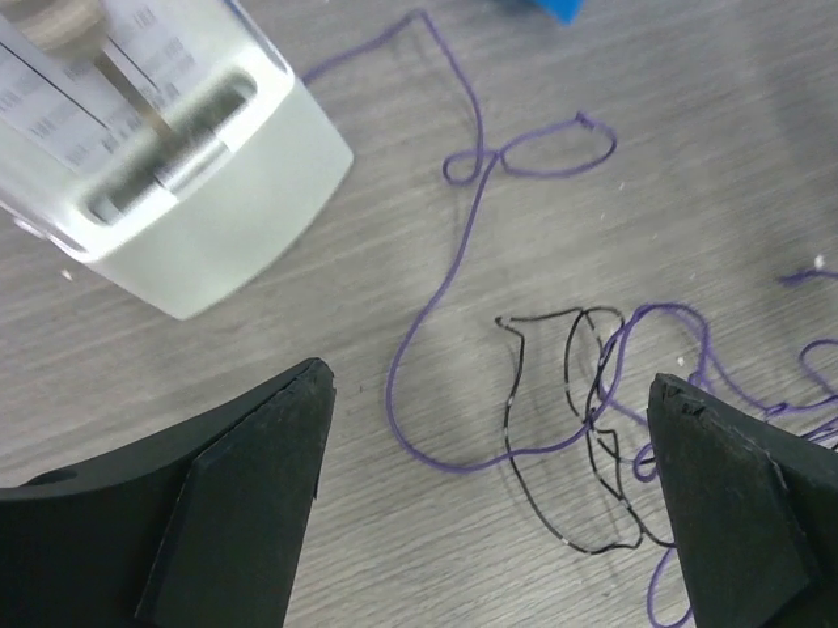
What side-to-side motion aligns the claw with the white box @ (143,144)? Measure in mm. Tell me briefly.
About 91 mm to the left.

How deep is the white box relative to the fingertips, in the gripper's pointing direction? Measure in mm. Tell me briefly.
Roughly 48 mm ahead of the tips.

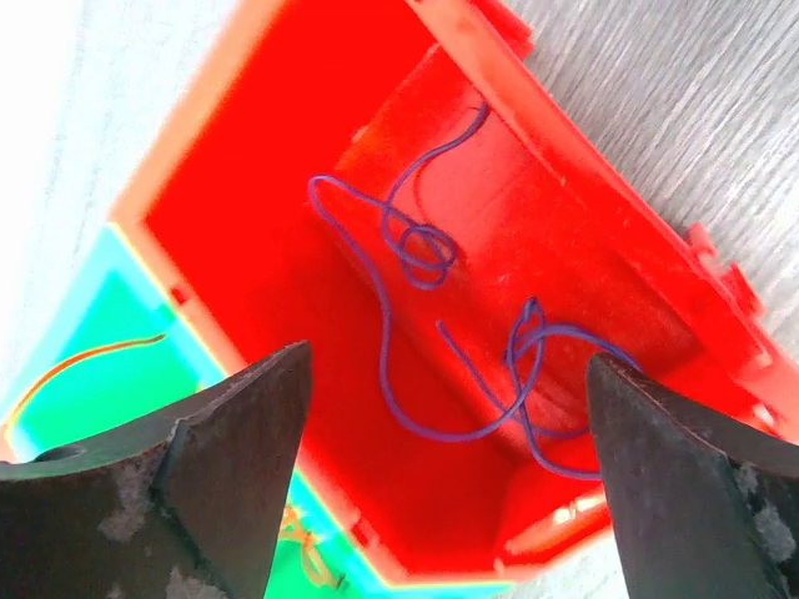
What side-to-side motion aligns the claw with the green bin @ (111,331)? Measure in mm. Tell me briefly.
About 115 mm to the left.

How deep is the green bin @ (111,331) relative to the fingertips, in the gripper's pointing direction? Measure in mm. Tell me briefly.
Roughly 26 mm ahead of the tips.

